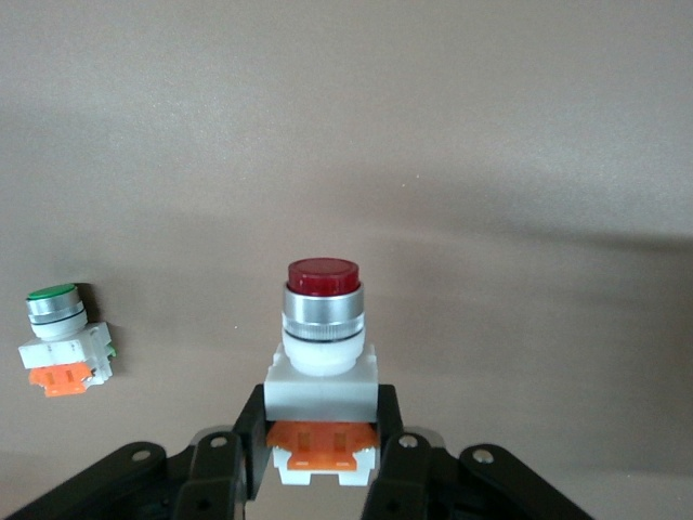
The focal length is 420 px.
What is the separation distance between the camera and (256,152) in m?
0.243

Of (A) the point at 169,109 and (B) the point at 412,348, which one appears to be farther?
(B) the point at 412,348

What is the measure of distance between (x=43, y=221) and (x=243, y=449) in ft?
0.714

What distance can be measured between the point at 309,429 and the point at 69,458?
9.91 inches

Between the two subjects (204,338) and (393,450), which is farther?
(204,338)

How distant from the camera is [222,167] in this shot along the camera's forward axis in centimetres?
24.5

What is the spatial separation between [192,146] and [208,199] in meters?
0.031

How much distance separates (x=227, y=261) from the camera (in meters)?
0.259

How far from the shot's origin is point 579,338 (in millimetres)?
276

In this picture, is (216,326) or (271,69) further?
(216,326)

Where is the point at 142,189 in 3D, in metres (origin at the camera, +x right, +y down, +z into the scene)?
(-0.123, -0.045, 0.247)

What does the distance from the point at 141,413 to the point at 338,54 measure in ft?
0.858

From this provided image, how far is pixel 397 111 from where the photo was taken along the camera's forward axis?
0.239 m

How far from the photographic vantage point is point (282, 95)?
0.774ft

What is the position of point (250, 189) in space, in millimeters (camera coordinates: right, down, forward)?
(-59, -45, 248)

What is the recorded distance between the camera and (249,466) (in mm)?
124

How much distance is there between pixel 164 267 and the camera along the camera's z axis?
259 mm

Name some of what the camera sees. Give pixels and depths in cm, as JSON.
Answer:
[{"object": "green-capped button block", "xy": [62, 342], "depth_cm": 24.1}, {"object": "red button", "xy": [323, 326], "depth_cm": 13.2}]
